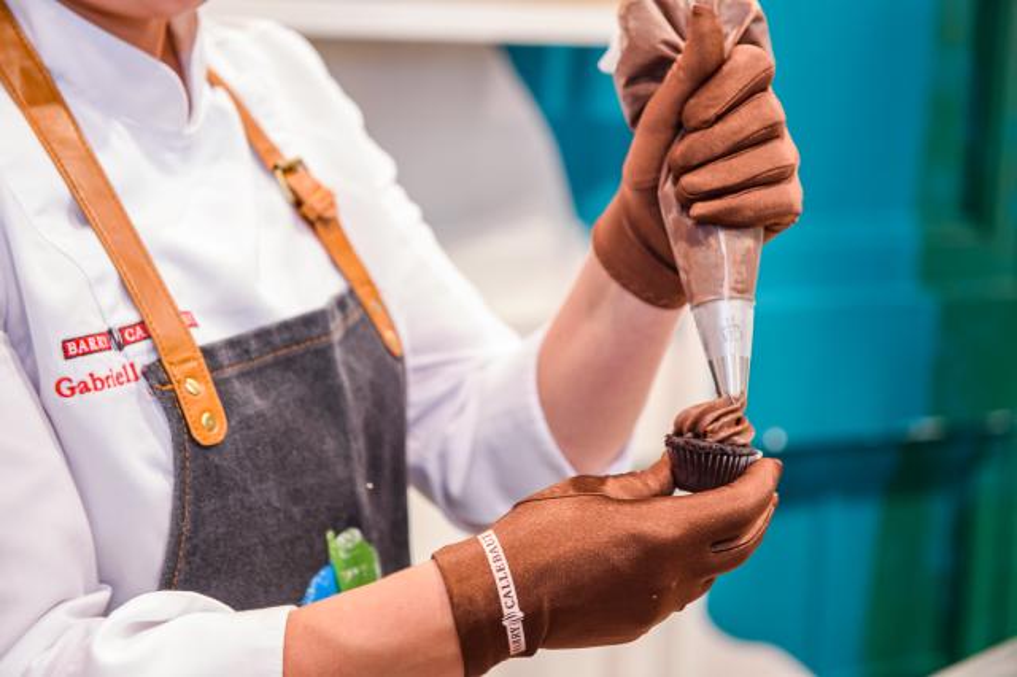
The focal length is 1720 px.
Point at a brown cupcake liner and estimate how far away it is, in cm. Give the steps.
Location: (707, 463)
Opposite edges: (671, 463), (761, 456)
Span in pixels = √((761 − 671)² + (463 − 456)²) = 90 px
Actual span ≈ 6.0 cm
Depth = focal length × actual span / span in pixels = 1720 × 6.0 / 90 = 114.7 cm
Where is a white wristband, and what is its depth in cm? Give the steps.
Location: (506, 593)
Opposite edges: (488, 531), (522, 652)
Span in pixels = √((522 − 488)² + (652 − 531)²) = 126 px
Actual span ≈ 7.9 cm
Depth = focal length × actual span / span in pixels = 1720 × 7.9 / 126 = 107.8 cm
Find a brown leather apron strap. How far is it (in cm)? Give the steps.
Location: (317, 216)
Opposite edges: (212, 70), (399, 356)
Span in pixels = √((399 − 212)² + (356 − 70)²) = 342 px
Actual span ≈ 27.3 cm
Depth = focal length × actual span / span in pixels = 1720 × 27.3 / 342 = 137.3 cm
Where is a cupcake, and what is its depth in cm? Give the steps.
Location: (711, 445)
Opposite edges: (679, 488), (744, 399)
Span in pixels = √((744 − 679)² + (488 − 399)²) = 110 px
Actual span ≈ 7.3 cm
Depth = focal length × actual span / span in pixels = 1720 × 7.3 / 110 = 114.1 cm
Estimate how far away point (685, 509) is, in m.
1.104
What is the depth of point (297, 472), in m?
1.255
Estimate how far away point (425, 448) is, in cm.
150.2
